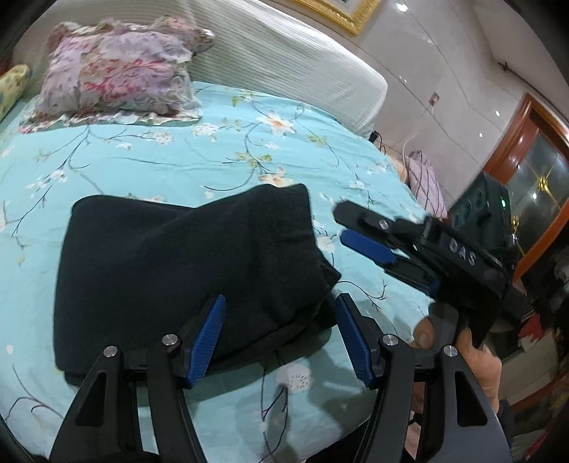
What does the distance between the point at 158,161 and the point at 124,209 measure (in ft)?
0.610

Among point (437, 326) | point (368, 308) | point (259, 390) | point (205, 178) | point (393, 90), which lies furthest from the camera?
point (393, 90)

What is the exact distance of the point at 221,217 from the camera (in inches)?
5.70

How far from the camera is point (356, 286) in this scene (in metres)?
0.259

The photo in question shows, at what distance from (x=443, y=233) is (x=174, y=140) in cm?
40.3

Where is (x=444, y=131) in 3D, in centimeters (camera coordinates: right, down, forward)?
(124.6, -80.8, 115.9)

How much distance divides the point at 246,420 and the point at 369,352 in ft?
0.447

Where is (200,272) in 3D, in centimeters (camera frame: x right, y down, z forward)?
(-4.9, 2.1, 12.6)

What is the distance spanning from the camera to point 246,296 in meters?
0.137

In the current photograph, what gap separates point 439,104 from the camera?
38.23 inches

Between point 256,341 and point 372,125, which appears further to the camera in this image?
point 372,125

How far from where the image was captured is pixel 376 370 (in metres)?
0.062

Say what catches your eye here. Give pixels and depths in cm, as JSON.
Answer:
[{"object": "floral bed", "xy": [149, 156], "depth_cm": 28.4}]

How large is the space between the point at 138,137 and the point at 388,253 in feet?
1.359

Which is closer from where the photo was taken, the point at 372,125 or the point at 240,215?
the point at 240,215

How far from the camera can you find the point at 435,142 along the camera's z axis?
1.228m

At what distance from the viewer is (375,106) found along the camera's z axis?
27.78 inches

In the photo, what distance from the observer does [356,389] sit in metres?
0.177
